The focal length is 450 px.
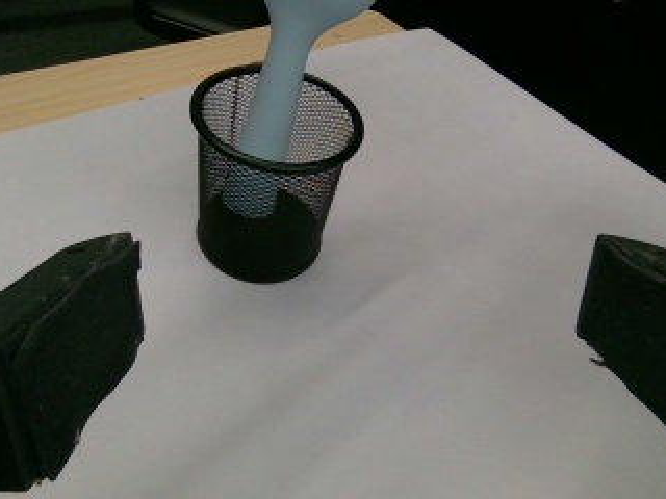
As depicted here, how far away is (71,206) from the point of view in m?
0.290

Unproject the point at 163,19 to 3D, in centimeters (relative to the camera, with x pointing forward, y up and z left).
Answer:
(89.9, 46.1, 34.0)

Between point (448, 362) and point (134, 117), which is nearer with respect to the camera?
point (448, 362)

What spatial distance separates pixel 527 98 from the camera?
1.714ft

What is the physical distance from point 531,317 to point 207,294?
0.729 ft

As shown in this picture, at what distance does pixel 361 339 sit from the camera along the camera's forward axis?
277mm

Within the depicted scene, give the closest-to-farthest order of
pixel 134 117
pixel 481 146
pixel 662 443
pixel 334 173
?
1. pixel 334 173
2. pixel 662 443
3. pixel 134 117
4. pixel 481 146

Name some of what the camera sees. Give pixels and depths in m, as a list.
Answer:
- cup (275, 177): 0.218 m
- brush (279, 98): 0.225 m

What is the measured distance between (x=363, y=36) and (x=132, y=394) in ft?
1.628

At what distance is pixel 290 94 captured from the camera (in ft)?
0.745

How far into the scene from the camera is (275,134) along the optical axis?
231mm

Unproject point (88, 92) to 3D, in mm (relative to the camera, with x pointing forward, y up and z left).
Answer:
(390, 137, 213)

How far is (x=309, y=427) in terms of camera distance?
0.237 meters

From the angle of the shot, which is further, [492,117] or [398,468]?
[492,117]

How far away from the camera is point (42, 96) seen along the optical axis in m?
0.374

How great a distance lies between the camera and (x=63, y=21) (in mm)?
1524

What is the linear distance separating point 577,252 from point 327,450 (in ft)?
0.878

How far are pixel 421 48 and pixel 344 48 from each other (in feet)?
0.343
